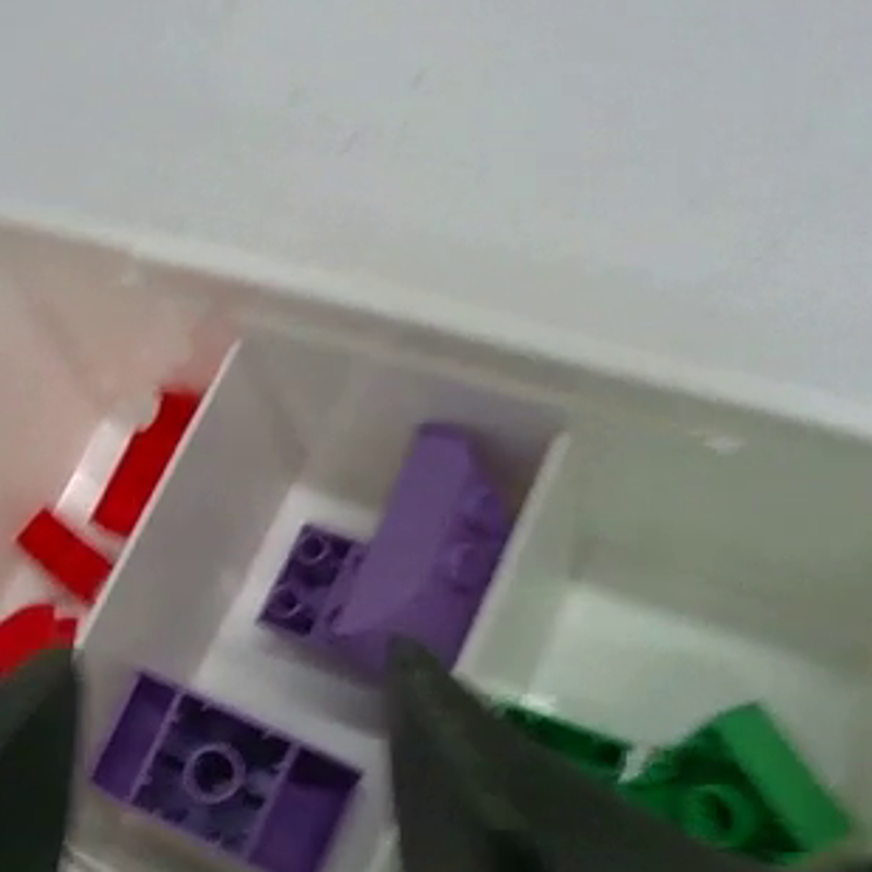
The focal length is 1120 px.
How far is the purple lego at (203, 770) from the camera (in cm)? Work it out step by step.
Actual size ≈ 5.7 cm
Opposite edges: (115, 729), (334, 832)
Size in the image = √((334 − 115)² + (832 − 729)²) = 242 px
Depth = focal length × actual size ÷ size in the image = 1120 × 5.7 ÷ 242 = 26.4 cm
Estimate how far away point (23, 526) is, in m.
0.348
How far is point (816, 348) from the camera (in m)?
0.300
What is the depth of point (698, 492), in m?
0.241
